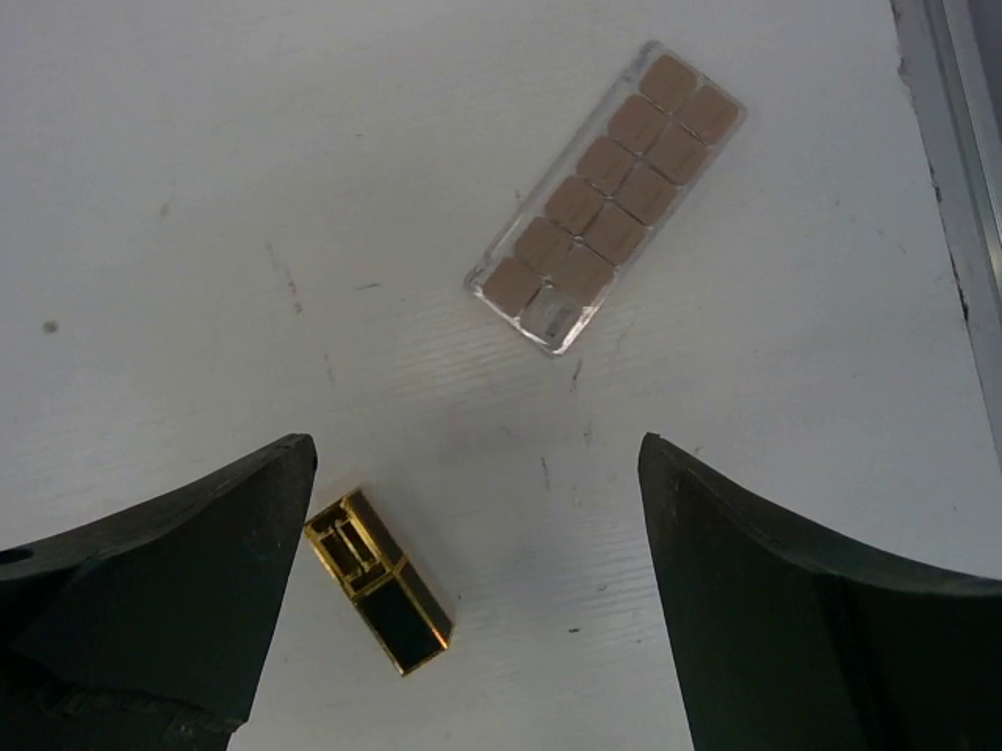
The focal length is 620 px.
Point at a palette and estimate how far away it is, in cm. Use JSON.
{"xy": [663, 124], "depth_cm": 25.0}
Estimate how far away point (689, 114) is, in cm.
25.0
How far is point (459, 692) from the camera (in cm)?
26.5
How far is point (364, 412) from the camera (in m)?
0.264
